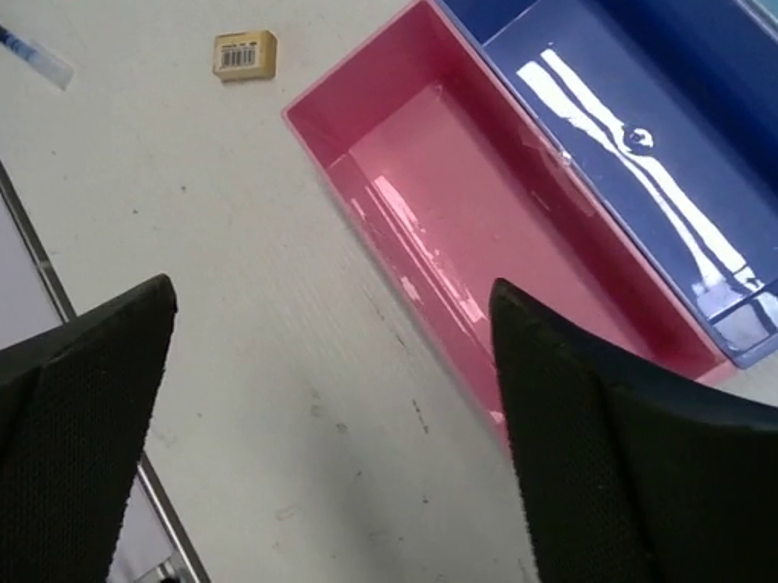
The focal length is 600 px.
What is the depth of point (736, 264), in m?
0.240
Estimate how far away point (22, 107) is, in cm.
38.8
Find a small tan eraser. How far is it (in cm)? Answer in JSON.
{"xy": [244, 55], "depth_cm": 32.0}
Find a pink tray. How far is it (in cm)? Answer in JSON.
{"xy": [455, 186], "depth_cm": 28.2}
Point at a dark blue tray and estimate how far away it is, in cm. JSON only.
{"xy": [699, 128], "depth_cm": 25.0}
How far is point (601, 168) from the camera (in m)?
0.262
